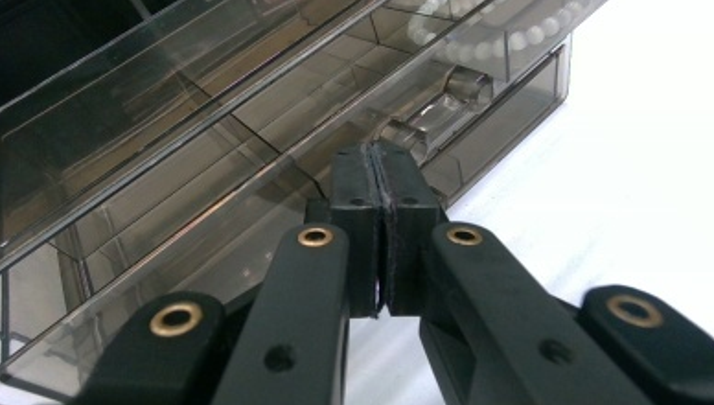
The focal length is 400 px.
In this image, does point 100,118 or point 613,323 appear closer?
point 613,323

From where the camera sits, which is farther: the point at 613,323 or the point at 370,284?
the point at 370,284

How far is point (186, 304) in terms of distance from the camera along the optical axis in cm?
6.3

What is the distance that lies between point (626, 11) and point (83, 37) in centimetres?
150.2

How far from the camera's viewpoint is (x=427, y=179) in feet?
0.571

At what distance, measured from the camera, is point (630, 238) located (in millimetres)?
160

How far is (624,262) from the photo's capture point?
0.154 meters

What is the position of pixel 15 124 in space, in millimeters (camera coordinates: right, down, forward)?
(-155, -36, 176)

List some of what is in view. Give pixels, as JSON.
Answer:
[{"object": "box", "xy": [186, 148]}, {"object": "small clear handle", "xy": [433, 111]}]

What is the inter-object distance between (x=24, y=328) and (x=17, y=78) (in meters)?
1.632

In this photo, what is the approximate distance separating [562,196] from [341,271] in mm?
147

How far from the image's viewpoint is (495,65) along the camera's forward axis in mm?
166

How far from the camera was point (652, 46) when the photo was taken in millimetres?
226

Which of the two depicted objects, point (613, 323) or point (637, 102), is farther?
point (637, 102)

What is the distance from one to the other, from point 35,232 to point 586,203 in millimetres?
195

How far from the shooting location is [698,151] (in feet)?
0.575

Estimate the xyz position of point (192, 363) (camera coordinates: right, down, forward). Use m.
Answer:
(-0.022, 0.022, 0.053)

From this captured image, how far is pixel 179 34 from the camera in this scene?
20.4 cm
